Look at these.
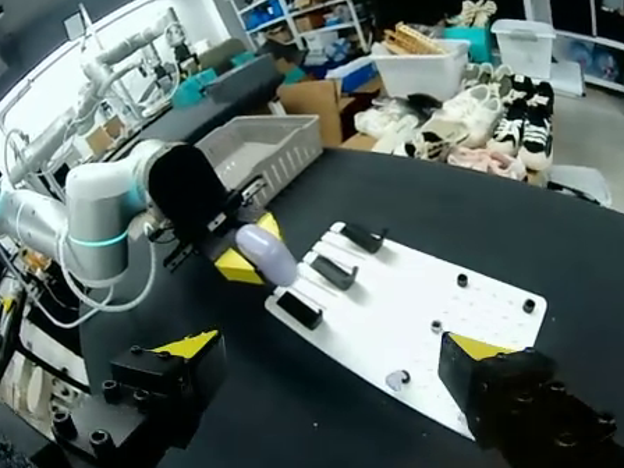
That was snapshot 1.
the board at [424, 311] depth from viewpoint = 282mm
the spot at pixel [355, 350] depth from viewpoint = 284mm
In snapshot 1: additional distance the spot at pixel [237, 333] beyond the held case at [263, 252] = 157mm
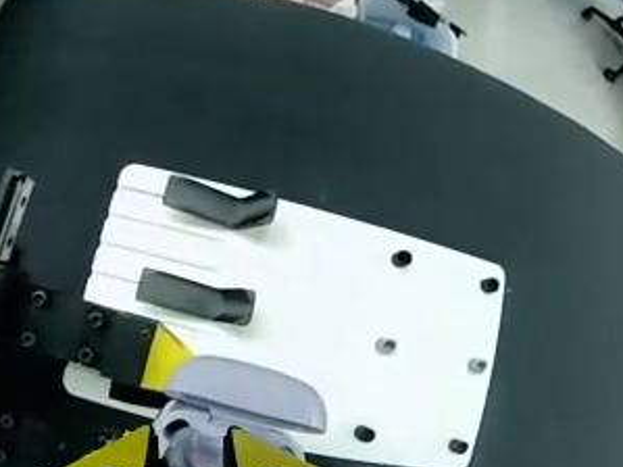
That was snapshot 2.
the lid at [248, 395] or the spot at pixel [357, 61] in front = the lid at [248, 395]
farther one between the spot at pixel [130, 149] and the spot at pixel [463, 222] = the spot at pixel [463, 222]
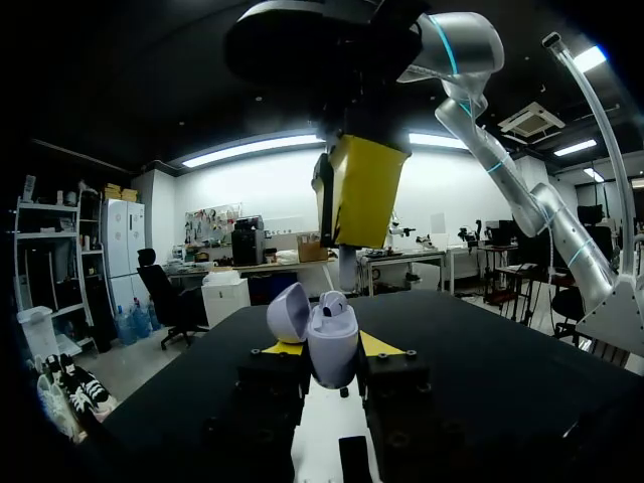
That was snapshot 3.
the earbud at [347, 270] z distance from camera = 85mm
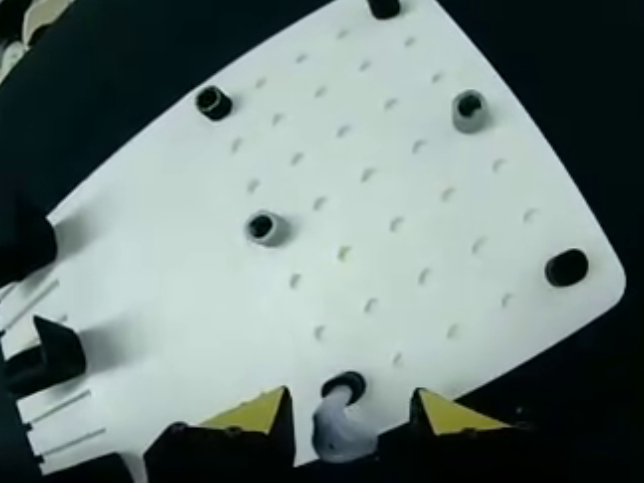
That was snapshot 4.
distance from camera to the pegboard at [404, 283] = 134mm
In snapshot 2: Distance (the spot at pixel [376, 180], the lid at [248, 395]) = 240mm
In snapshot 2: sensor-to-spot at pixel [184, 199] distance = 257mm
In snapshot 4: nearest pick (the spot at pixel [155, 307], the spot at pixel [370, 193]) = the spot at pixel [370, 193]
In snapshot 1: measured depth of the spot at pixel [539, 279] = 252mm
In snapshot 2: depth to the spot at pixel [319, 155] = 322mm
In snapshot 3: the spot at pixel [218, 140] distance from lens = 2606mm
